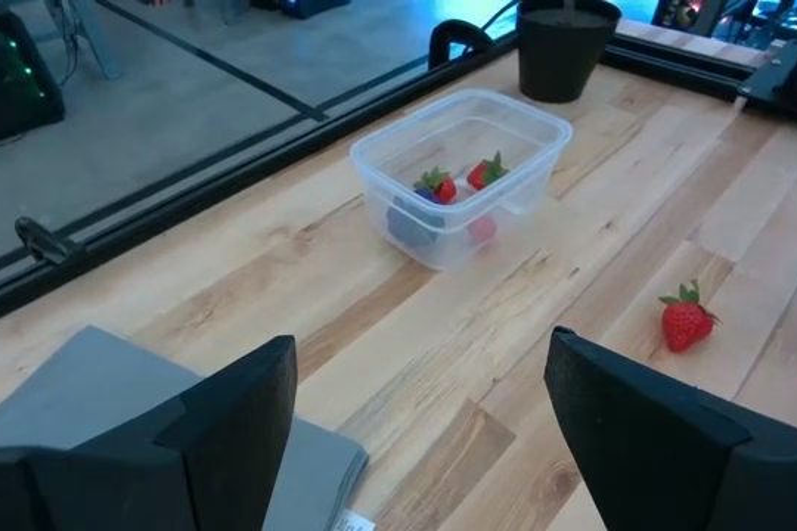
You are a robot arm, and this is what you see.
(1) In a straight line, how far is the strawberry near (688, 322) from the fingertips? Round it.
Solution: 31 cm
